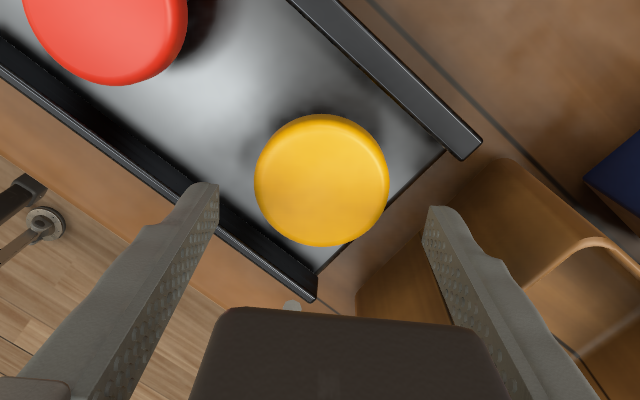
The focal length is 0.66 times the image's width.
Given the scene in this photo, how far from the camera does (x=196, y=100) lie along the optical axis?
19.1 cm

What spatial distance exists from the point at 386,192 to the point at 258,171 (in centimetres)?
5.0

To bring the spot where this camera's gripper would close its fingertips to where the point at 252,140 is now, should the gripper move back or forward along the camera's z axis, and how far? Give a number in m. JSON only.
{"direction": "forward", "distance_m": 0.028}

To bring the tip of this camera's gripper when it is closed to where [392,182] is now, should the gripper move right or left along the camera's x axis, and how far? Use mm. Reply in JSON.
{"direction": "right", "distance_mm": 33}

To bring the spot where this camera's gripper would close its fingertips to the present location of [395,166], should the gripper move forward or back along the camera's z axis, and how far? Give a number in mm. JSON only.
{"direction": "forward", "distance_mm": 30}

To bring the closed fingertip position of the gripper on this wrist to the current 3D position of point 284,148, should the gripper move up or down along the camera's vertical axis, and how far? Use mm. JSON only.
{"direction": "up", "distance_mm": 25}

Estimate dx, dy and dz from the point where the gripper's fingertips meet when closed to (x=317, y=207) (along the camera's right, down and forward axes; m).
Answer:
(-0.002, -0.002, 0.001)

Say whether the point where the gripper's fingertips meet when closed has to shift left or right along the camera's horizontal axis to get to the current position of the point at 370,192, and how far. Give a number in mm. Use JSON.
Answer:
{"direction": "right", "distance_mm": 18}

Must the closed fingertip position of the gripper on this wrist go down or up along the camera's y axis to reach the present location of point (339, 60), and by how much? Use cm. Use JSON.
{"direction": "up", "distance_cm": 6.5}

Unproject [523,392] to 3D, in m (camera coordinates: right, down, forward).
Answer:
(0.041, 0.039, 0.087)

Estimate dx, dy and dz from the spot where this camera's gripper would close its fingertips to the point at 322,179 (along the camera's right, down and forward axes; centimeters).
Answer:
(0.0, -1.3, -0.4)

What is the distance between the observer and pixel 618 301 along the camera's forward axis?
0.815ft

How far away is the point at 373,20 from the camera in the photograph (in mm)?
198

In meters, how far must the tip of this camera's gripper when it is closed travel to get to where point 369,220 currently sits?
0.02

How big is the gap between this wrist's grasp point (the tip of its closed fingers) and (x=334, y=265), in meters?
0.09

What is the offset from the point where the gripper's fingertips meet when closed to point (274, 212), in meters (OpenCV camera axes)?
(-0.019, 0.000, 0.002)

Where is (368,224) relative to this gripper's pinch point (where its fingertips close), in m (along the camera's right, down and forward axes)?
(0.018, 0.004, 0.003)

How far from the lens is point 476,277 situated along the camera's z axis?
12.1 centimetres

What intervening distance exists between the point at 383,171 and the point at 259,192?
49mm

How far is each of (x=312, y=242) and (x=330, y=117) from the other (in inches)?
2.01
